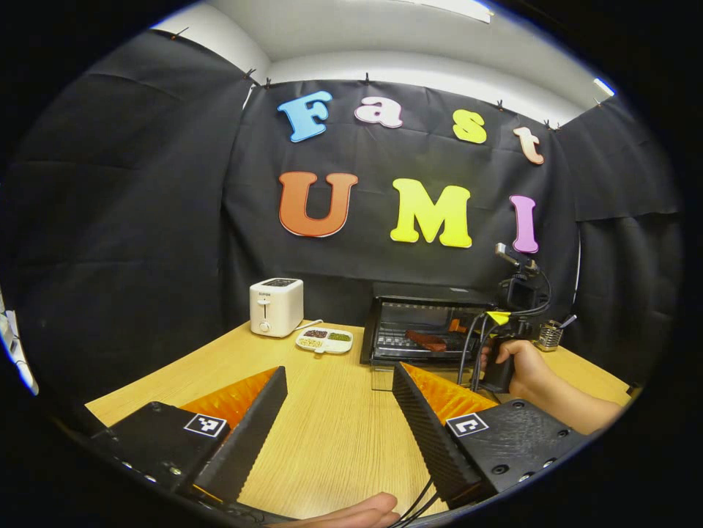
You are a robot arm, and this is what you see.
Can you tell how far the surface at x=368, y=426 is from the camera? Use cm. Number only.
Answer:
27.6
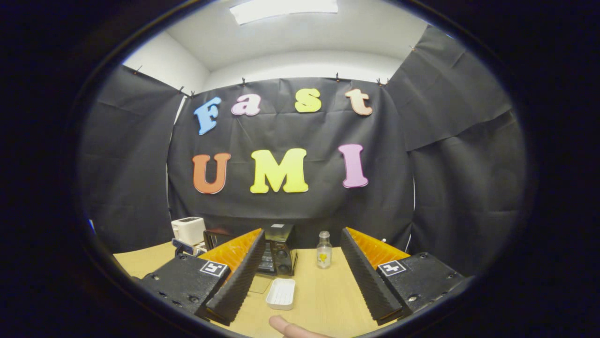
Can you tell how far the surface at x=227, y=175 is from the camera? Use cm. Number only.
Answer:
94.2
